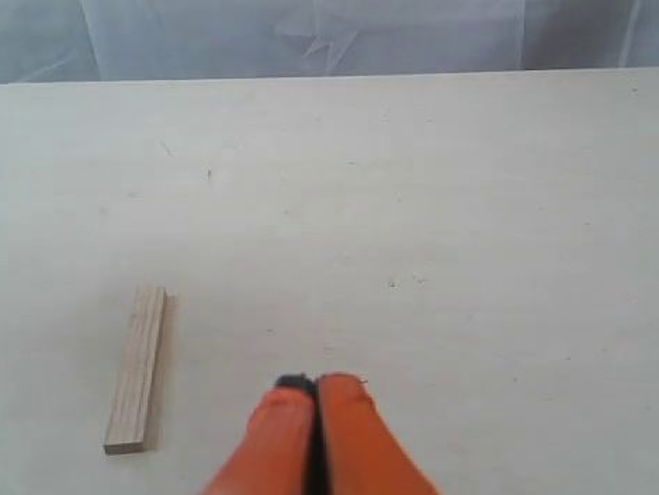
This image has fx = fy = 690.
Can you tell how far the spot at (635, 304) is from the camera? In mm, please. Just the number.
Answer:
400
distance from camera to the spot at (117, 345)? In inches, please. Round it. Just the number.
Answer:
15
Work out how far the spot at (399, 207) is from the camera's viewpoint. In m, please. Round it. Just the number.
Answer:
0.48
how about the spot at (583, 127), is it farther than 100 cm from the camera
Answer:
Nope
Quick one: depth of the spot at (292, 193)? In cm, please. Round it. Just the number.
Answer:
50
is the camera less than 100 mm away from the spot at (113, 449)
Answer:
Nope
